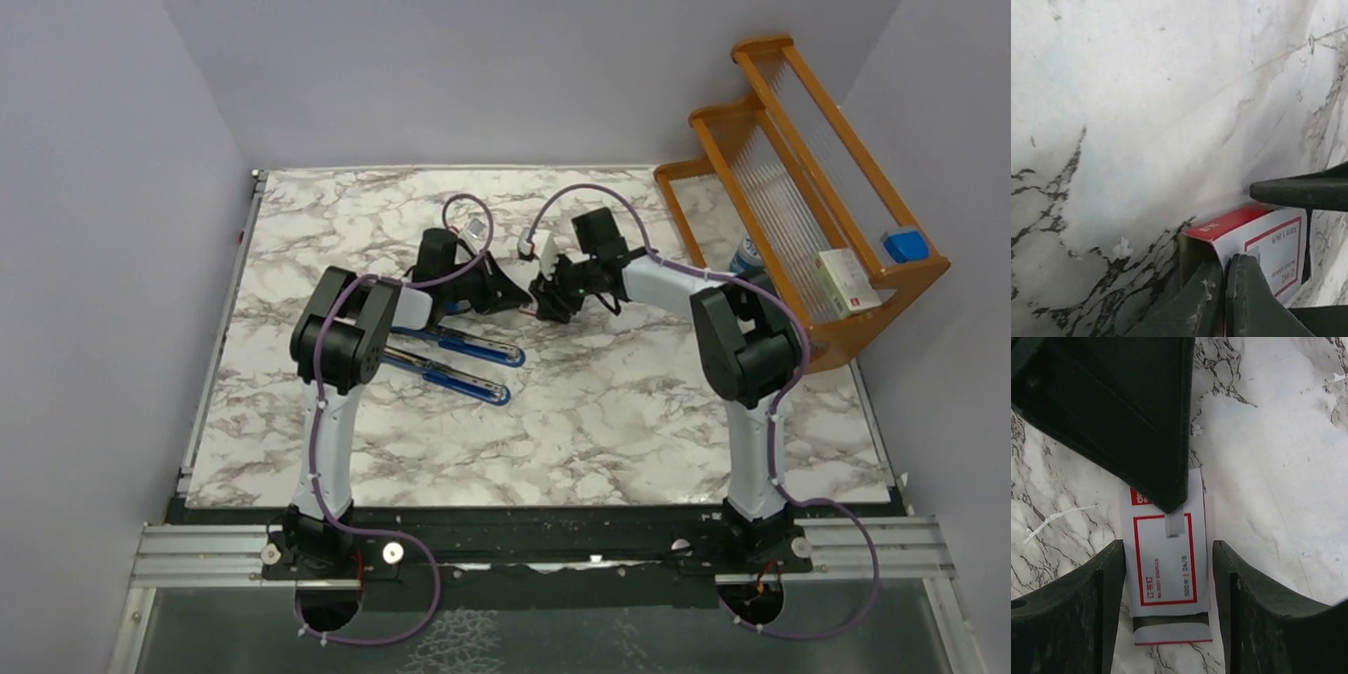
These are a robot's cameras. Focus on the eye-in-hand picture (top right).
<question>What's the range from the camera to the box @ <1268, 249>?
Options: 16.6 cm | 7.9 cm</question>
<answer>16.6 cm</answer>
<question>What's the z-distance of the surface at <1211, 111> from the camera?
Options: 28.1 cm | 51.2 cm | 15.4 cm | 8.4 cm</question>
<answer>15.4 cm</answer>
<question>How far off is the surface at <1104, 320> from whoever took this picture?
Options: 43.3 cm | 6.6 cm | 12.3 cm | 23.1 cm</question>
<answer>12.3 cm</answer>
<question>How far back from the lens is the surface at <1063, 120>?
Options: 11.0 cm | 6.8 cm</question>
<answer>11.0 cm</answer>
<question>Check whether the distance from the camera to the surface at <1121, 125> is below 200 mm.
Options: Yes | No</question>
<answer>Yes</answer>
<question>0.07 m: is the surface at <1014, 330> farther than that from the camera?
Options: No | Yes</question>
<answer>Yes</answer>
